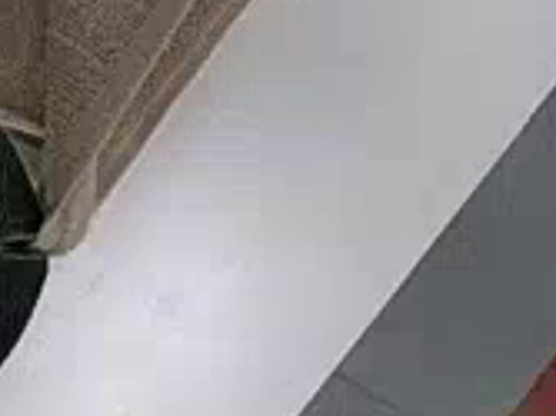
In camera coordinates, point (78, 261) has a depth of 32.6 centimetres.
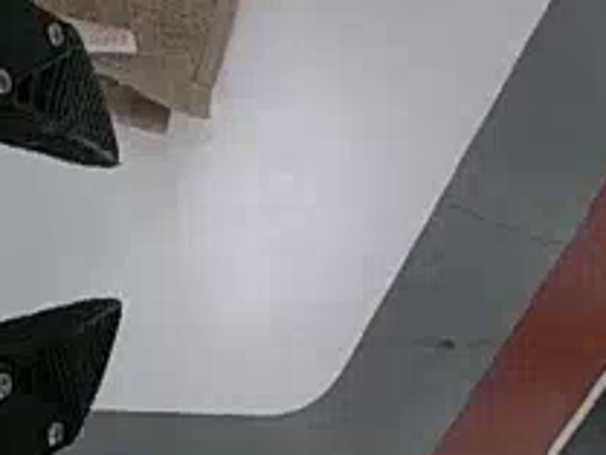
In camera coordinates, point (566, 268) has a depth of 204.7 centimetres.
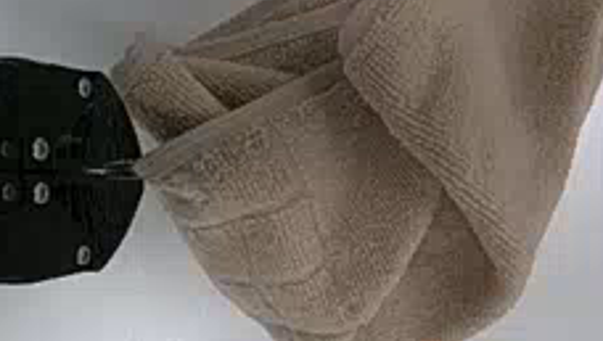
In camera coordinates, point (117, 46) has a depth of 24.2 centimetres.
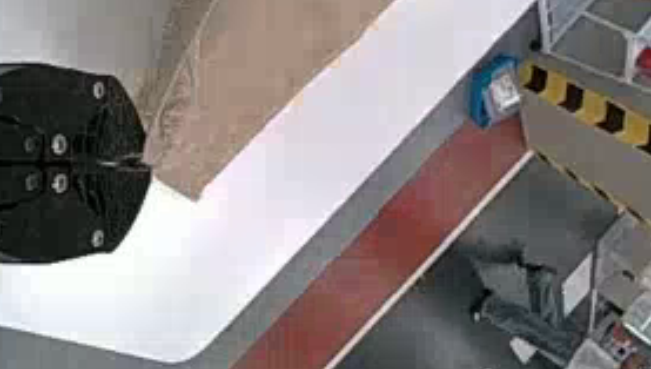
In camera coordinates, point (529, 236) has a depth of 416.1 centimetres.
